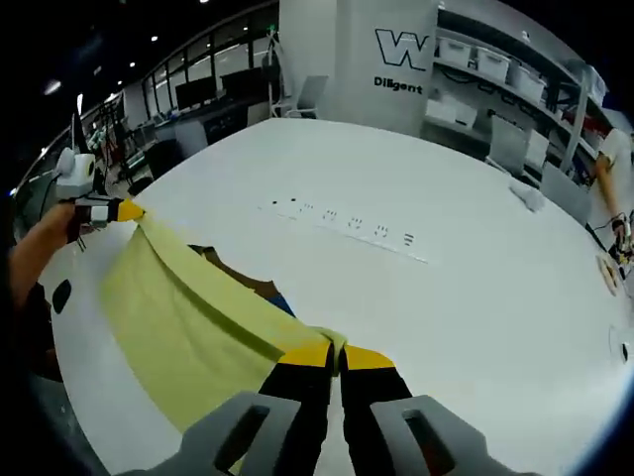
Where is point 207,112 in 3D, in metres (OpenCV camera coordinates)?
(-1.187, -1.330, 1.466)

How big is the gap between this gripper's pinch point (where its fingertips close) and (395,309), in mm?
112

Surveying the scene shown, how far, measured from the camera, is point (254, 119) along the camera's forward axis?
6.255 ft

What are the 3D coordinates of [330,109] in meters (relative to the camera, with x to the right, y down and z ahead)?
(0.017, -1.673, 2.120)

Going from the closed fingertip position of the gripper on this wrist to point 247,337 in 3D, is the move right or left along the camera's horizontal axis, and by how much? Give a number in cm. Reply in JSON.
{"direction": "left", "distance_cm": 8.9}

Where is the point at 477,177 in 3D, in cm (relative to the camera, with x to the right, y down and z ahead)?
(44.3, -21.3, 48.1)

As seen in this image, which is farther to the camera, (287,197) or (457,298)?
(287,197)

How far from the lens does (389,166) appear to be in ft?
1.504

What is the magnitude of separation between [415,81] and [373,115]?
0.660 m

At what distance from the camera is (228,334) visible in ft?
0.583

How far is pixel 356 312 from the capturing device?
0.218m

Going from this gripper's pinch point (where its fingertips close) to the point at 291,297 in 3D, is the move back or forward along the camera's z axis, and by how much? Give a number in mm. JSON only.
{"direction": "forward", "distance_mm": 102}

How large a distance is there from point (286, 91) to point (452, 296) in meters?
2.469

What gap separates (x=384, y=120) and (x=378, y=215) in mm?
2262

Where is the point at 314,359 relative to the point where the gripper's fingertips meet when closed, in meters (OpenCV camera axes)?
(-0.018, -0.005, -0.041)

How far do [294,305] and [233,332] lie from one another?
0.074 m

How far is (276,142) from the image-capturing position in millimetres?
569

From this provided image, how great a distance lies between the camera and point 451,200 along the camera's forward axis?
0.374m

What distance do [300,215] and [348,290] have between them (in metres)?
0.149

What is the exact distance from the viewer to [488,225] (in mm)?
327

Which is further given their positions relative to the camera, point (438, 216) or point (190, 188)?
point (190, 188)

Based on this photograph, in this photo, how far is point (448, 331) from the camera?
197 mm

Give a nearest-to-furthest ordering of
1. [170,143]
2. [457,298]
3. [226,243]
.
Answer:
[457,298] → [226,243] → [170,143]

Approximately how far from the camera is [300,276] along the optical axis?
24.9 centimetres

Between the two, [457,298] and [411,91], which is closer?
[457,298]

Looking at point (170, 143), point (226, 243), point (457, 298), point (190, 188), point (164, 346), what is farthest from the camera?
point (170, 143)

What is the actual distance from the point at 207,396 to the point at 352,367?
15.7 centimetres
